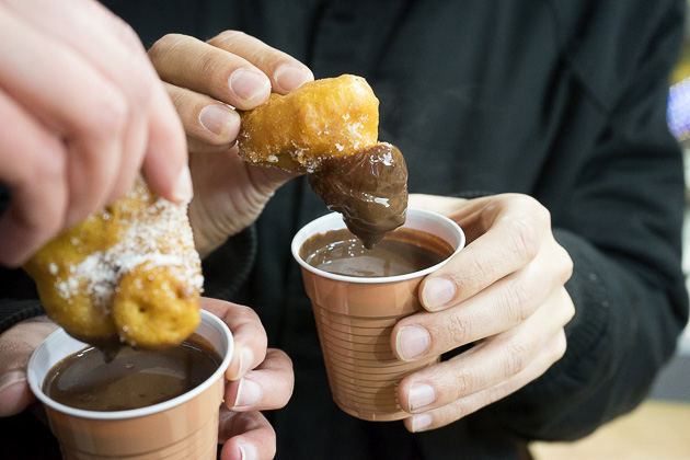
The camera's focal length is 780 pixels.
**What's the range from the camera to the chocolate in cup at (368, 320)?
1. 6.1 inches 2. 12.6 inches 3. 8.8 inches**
2. 12.6 inches

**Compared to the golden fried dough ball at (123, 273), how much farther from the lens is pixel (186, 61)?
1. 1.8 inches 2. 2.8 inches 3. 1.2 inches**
2. 2.8 inches

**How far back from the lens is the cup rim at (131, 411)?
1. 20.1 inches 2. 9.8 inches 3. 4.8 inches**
2. 9.8 inches

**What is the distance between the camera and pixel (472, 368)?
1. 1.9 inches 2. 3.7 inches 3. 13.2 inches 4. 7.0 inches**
3. 13.2 inches

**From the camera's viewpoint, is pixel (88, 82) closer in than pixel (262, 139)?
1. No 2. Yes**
2. Yes

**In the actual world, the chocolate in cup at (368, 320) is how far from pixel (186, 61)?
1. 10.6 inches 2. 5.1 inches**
2. 5.1 inches

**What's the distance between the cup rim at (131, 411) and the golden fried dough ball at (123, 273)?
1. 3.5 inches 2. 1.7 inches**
2. 1.7 inches

